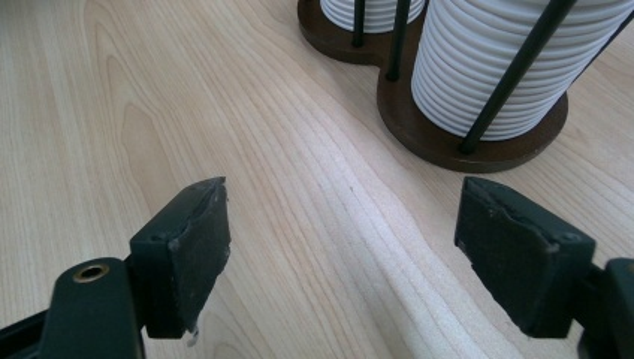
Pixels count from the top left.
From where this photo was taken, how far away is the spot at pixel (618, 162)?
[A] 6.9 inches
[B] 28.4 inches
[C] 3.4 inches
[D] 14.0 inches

[A]

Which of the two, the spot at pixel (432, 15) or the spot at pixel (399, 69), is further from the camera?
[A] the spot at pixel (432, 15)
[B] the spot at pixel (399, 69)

[B]

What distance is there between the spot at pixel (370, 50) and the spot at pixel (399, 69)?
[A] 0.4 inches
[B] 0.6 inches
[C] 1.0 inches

[C]

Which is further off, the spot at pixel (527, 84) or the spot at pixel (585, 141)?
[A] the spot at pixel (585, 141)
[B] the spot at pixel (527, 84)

[A]

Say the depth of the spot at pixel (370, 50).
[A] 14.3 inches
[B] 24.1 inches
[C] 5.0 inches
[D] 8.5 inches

[D]

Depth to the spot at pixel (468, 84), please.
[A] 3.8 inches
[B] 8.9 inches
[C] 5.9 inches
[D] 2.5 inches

[C]

